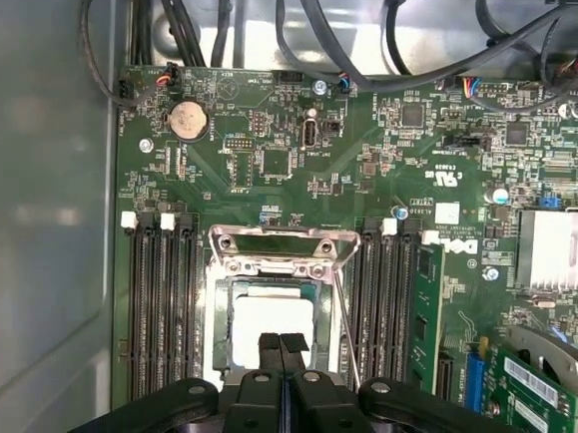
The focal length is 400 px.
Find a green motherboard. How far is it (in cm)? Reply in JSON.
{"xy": [432, 176], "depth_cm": 21.9}
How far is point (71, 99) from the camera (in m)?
0.172
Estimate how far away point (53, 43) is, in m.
0.155
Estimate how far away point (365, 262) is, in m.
0.219
